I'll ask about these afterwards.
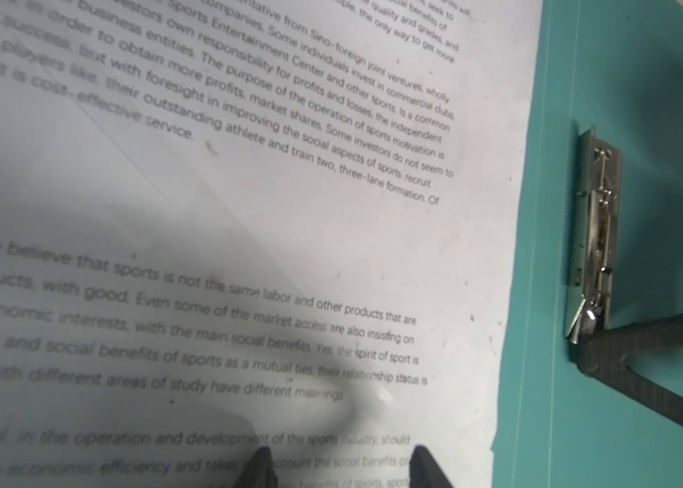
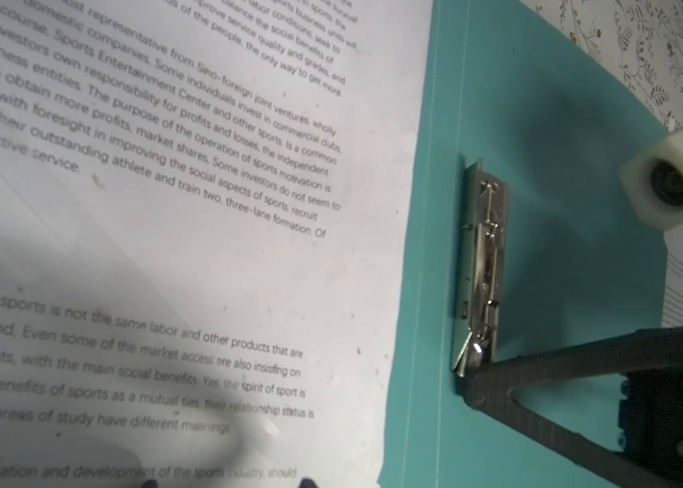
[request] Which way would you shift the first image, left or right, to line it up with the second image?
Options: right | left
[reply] left
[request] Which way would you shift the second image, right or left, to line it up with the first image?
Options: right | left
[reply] right
